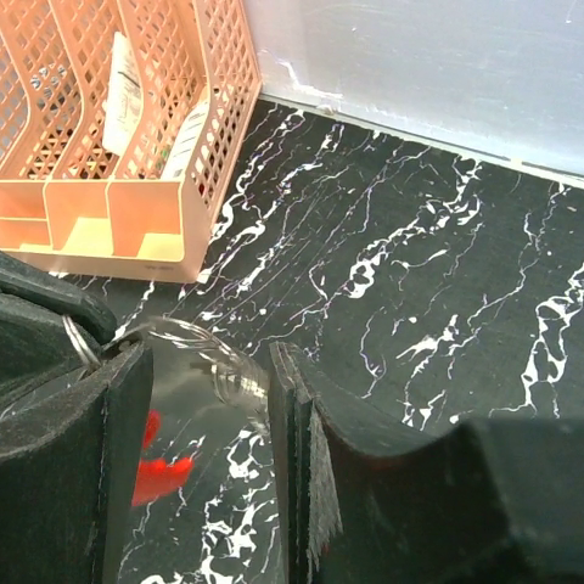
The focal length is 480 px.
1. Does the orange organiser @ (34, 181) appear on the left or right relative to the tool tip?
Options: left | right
left
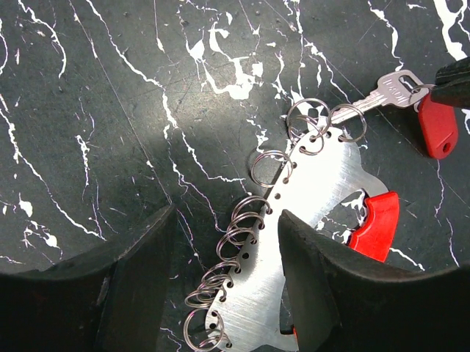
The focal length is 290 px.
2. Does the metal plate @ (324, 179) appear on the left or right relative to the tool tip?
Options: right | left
right
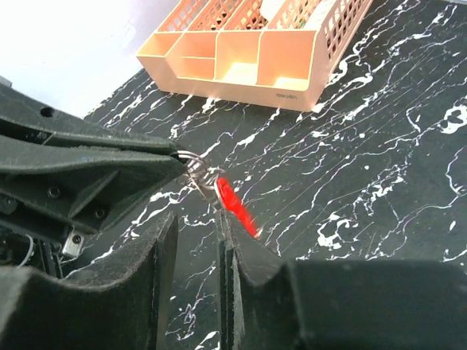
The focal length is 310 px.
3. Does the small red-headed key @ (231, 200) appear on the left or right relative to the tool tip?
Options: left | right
right
